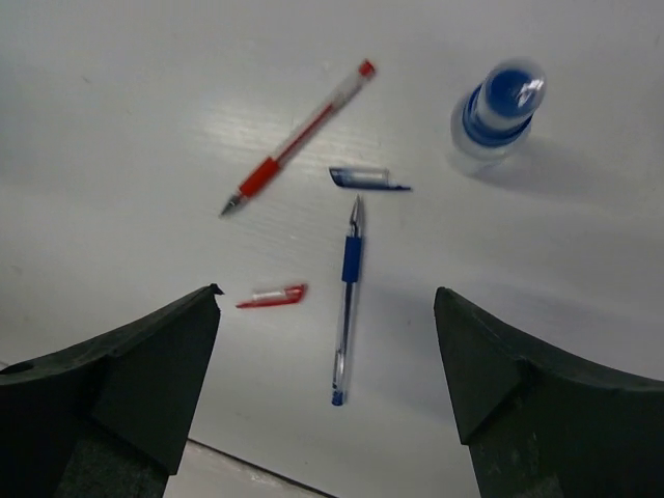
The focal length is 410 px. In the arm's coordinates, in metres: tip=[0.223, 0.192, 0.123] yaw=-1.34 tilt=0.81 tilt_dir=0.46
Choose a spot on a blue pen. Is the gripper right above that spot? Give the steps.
Blue pen: pixel (354, 239)
Going straight down, the gripper lands at: (375, 260)
Error right in the image ≈ -0.012 m
Error up in the image ≈ 0.014 m
Image right, in the arm's axes = (cos(yaw), sin(yaw)) = (cos(-1.34), sin(-1.34)) = (0.229, -0.973)
Image up, in the arm's axes = (-sin(yaw), cos(yaw)) = (0.973, 0.229)
Move = error right · image right + error up · image up = -0.012 · (0.229, -0.973) + 0.014 · (0.973, 0.229) = (0.011, 0.015) m
Target = tip + move = (0.223, 0.192) + (0.011, 0.015) = (0.234, 0.207) m
Length of the move = √(0.011² + 0.015²) = 0.019 m
Lined up (within 0.02 m)? 0.019 < 0.02, so yes
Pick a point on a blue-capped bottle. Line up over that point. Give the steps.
Blue-capped bottle: pixel (492, 118)
Going straight down, the gripper lands at: (375, 260)
Error right in the image ≈ 0.056 m
Error up in the image ≈ 0.061 m
Image right, in the arm's axes = (cos(yaw), sin(yaw)) = (cos(-1.34), sin(-1.34)) = (0.229, -0.973)
Image up, in the arm's axes = (-sin(yaw), cos(yaw)) = (0.973, 0.229)
Move = error right · image right + error up · image up = 0.056 · (0.229, -0.973) + 0.061 · (0.973, 0.229) = (0.072, -0.041) m
Target = tip + move = (0.223, 0.192) + (0.072, -0.041) = (0.295, 0.151) m
Length of the move = √(0.072² + (-0.041)²) = 0.083 m
Lined up before moving (within 0.02 m)? 0.083 ≥ 0.02, so no
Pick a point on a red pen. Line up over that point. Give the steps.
Red pen: pixel (351, 85)
Going straight down, the gripper lands at: (375, 260)
Error right in the image ≈ -0.016 m
Error up in the image ≈ 0.108 m
Image right, in the arm's axes = (cos(yaw), sin(yaw)) = (cos(-1.34), sin(-1.34)) = (0.229, -0.973)
Image up, in the arm's axes = (-sin(yaw), cos(yaw)) = (0.973, 0.229)
Move = error right · image right + error up · image up = -0.016 · (0.229, -0.973) + 0.108 · (0.973, 0.229) = (0.101, 0.040) m
Target = tip + move = (0.223, 0.192) + (0.101, 0.040) = (0.324, 0.232) m
Length of the move = √(0.101² + 0.040²) = 0.109 m
Lined up before moving (within 0.02 m)? 0.109 ≥ 0.02, so no
